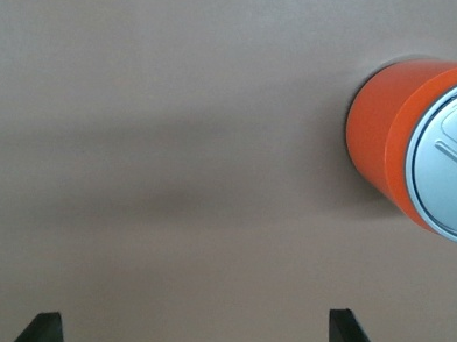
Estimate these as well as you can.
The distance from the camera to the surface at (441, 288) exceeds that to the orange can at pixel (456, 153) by 10.1 inches.
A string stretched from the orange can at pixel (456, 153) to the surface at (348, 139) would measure 7.5 inches.
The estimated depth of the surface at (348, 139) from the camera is 23.3 inches.
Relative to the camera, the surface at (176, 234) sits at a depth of 25.9 inches.
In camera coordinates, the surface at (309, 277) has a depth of 26.4 inches.
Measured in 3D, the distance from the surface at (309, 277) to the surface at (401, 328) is 6.5 inches.
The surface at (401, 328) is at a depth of 27.1 inches.
